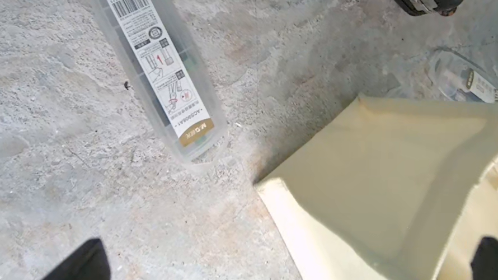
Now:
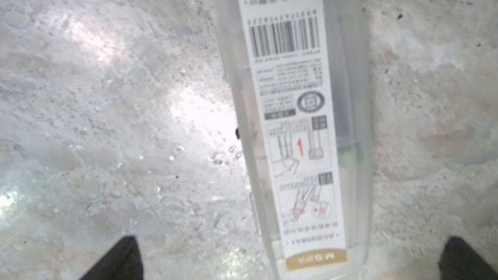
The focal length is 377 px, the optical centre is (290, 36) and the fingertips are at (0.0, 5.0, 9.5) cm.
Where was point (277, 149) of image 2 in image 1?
[148, 64]
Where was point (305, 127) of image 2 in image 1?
[158, 47]
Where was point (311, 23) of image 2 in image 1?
out of view
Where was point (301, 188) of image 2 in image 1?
[170, 85]
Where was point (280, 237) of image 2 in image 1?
[170, 122]
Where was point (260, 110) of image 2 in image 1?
[131, 45]
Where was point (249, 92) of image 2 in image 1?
[123, 39]
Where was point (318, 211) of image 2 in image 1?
[184, 97]
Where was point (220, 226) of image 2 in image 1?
[136, 159]
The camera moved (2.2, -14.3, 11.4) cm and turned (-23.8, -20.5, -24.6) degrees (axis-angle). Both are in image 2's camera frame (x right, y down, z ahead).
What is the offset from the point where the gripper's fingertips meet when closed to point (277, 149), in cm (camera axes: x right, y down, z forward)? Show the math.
Match in image 1: (148, 64)
Lens distortion: small
With the camera's turn undone = (148, 64) rotated by (23.8, 20.5, 24.6) degrees = (317, -127)
Disparity in y = -127 - 149 = -276 px
Pixels from centre = -127 - 36 = -163 px
Depth = (focal length * move down - pixels from centre * move ahead) / disparity = (377 * (-14.3) - (-163) * 11.4) / (-276) = (-5391.1 - (-1858.2)) / (-276) = -3532.9 / (-276) = 12.8 cm
Right of the camera ~ -0.4 cm
Down from the camera ~ 3.6 cm
From the fingertips = (right, down, depth) - fingertips = (-0.4, 3.6, 12.8) - (0.0, 5.0, 9.5) = (-0.4, -1.4, 3.3) cm
Between the fingers? no
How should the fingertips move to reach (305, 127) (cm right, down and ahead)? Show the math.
Match in image 1: (158, 47)
Lens distortion: small
With the camera's turn undone = (158, 47) rotated by (23.8, 20.5, 24.6) degrees = (333, -141)
Disparity in y = -141 - 127 = -268 px
Pixels from centre = -141 - 36 = -177 px
Depth = (focal length * move down - pixels from centre * move ahead) / disparity = (377 * (-14.3) - (-177) * 11.4) / (-268) = (-5391.1 - (-2017.8)) / (-268) = -3373.3 / (-268) = 12.6 cm
Right of the camera ~ 0.5 cm
Down from the camera ~ 2.8 cm
From the fingertips = (right, down, depth) - fingertips = (0.5, 2.8, 12.6) - (0.0, 5.0, 9.5) = (0.5, -2.2, 3.1) cm
Between the fingers? no
